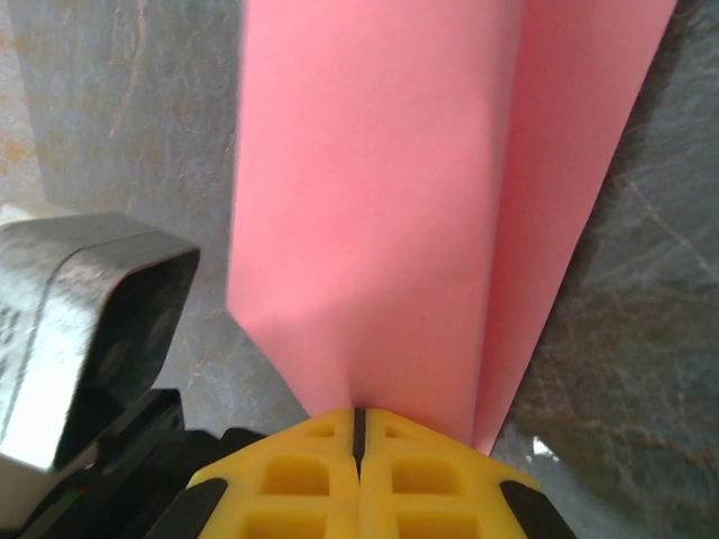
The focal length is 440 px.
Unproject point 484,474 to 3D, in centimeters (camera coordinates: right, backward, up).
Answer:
(1.8, -6.5, -3.1)

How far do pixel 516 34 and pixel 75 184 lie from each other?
1.425 feet

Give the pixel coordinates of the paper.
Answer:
(393,202)

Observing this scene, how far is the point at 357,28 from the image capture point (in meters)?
0.098

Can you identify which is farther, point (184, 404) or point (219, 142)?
point (184, 404)

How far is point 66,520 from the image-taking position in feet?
0.319

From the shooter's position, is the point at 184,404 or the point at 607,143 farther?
the point at 184,404

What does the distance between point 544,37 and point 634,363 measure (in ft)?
0.184

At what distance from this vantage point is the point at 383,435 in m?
0.078

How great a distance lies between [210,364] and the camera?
218 millimetres

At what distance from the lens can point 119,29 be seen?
24.1cm

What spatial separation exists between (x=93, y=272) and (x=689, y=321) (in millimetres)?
100

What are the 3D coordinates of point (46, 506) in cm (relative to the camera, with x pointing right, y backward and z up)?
(-7.7, -10.5, -5.8)

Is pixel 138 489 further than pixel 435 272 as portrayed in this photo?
Yes

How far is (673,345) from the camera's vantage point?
6.9 centimetres

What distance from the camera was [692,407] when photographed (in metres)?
0.068

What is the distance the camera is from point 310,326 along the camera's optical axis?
0.335ft

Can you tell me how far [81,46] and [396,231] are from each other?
0.334 metres
